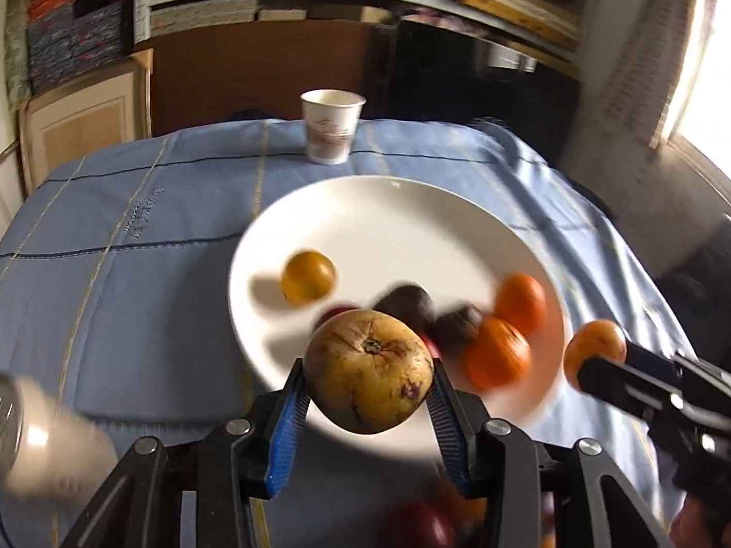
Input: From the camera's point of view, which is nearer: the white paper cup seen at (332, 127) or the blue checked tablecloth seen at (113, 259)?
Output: blue checked tablecloth
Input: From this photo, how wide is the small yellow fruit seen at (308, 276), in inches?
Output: 1.5
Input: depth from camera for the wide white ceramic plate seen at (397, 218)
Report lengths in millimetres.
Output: 300
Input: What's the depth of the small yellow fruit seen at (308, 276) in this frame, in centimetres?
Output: 20.3
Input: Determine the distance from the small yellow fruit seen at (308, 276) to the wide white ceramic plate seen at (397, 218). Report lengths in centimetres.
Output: 13.2
